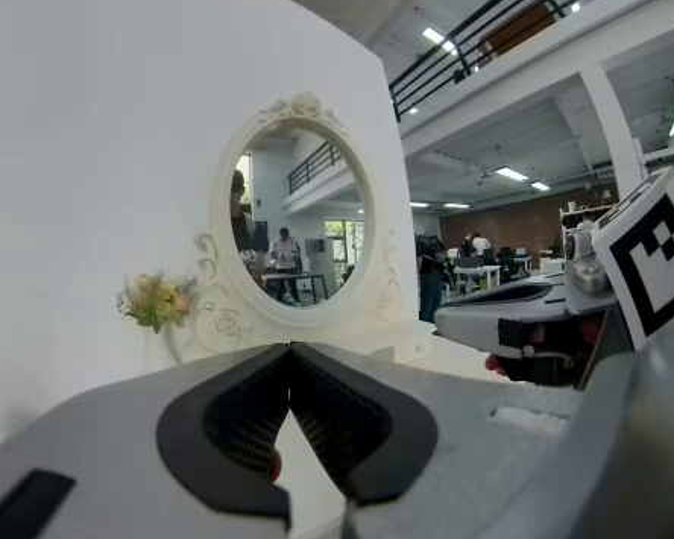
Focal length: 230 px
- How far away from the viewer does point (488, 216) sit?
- 672.0 cm
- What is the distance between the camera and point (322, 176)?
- 70.1 cm
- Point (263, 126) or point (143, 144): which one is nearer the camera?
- point (143, 144)
